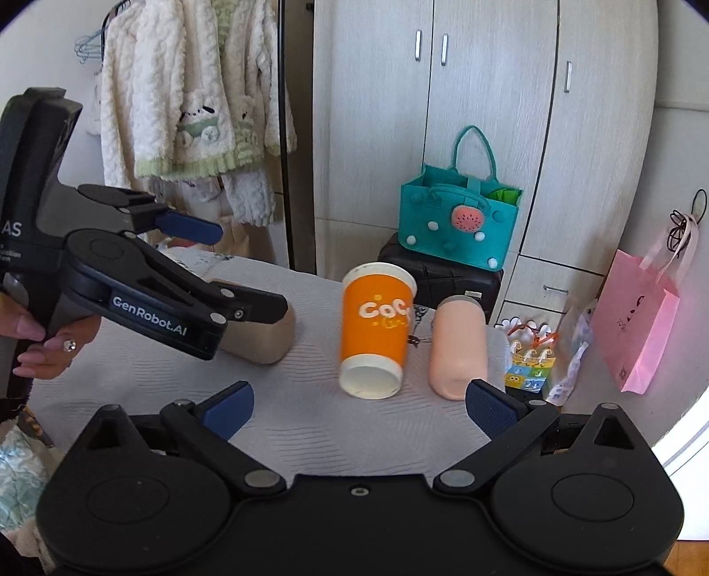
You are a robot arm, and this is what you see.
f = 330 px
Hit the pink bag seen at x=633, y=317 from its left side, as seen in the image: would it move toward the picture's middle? no
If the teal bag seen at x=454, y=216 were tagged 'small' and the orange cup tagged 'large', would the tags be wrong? yes
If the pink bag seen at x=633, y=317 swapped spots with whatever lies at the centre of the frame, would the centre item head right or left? right
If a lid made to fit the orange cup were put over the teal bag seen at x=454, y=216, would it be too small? yes
